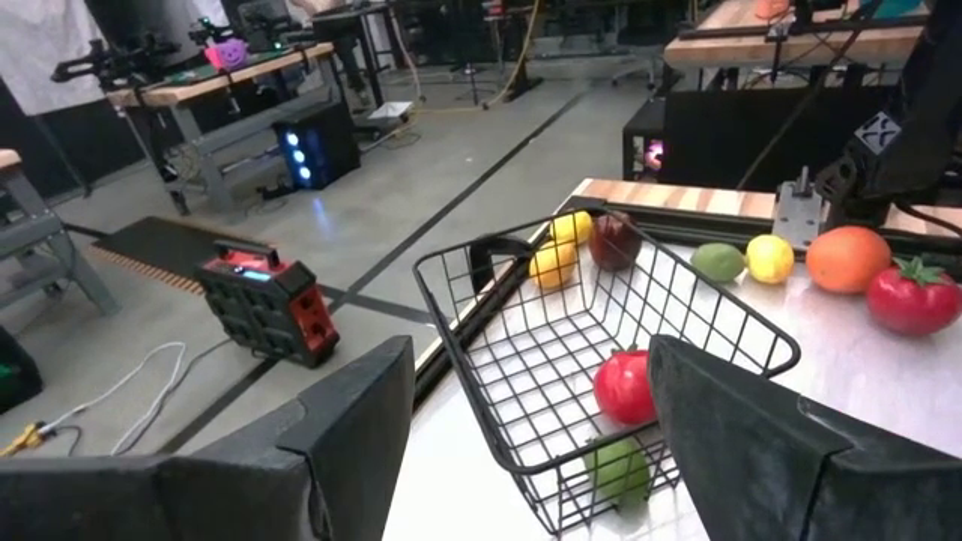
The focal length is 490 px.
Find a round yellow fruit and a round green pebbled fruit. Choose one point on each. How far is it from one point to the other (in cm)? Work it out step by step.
Round yellow fruit: at (770, 254), depth ≈ 55.6 cm
Round green pebbled fruit: at (716, 257), depth ≈ 57.7 cm
Difference across the image ≈ 5.3 cm
Depth difference = 57.7 − 55.6 = 2.1 cm
Distance = √(difference across the image² + depth difference²) = √(5.3² + 2.1²) = 5.7 cm
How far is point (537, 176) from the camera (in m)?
3.135
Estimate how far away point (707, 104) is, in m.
1.650
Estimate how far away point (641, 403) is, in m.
0.396
